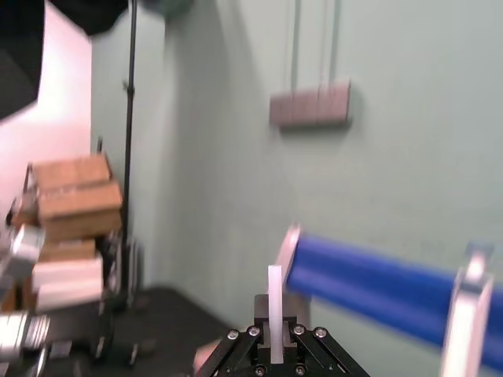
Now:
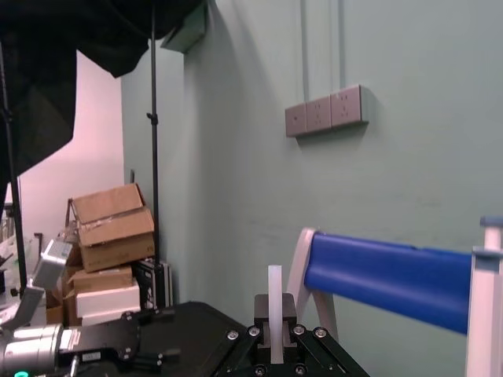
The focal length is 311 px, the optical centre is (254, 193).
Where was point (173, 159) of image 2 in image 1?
[146, 133]
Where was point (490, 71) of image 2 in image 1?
[476, 86]
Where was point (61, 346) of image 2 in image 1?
[28, 335]
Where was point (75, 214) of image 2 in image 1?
[35, 180]
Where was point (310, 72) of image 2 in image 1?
[300, 61]
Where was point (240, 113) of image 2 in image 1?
[222, 93]
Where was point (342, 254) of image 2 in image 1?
[327, 259]
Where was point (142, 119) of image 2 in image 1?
[116, 86]
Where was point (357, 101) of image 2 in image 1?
[345, 99]
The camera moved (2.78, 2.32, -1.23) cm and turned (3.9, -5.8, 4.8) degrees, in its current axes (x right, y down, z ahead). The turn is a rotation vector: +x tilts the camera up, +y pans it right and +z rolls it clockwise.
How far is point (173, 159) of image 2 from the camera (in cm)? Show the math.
Match in image 1: (146, 133)
Lens distortion: small
With the camera's turn undone = (146, 133) rotated by (-3.9, 5.8, -4.8) degrees = (177, 164)
Shift in y = 164 - 159 = 5 px, too small to triangulate
Depth by eye ≈ 169.9 cm
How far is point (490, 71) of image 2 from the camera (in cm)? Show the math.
Match in image 1: (476, 86)
Lens distortion: small
With the camera's turn undone = (476, 86) rotated by (-3.9, 5.8, -4.8) degrees = (511, 81)
Shift in x = 511 - 490 = 21 px
Pixels from centre = 511 - 254 = 257 px
Depth = (focal length * move right - pixels from centre * move ahead) / shift = (311 * 2.78 - 257 * (-1.23)) / 21 = (864.58 - (-316.11)) / 21 = 1180.69 / 21 = 56.2 cm
